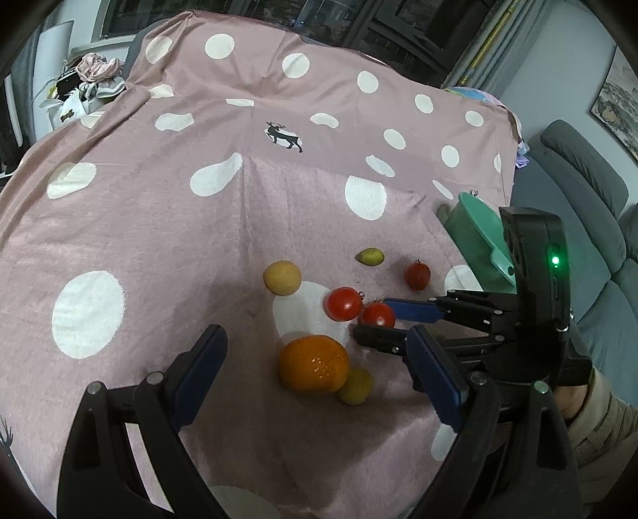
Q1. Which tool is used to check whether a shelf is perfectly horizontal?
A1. A spirit level.

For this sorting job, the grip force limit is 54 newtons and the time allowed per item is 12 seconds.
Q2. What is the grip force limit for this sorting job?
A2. The grip force limit is 54 newtons.

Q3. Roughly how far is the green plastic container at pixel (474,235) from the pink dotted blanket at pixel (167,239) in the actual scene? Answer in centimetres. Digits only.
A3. 34.8

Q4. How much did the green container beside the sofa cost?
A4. Can't tell from a photo.

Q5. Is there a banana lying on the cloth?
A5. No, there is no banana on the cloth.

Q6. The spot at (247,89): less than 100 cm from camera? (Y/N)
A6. Y

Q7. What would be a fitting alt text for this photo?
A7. Small round fruits and tomatoes lie on a spotted pink cloth near black and blue grippers.

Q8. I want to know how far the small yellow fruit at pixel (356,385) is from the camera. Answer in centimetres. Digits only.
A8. 14.4

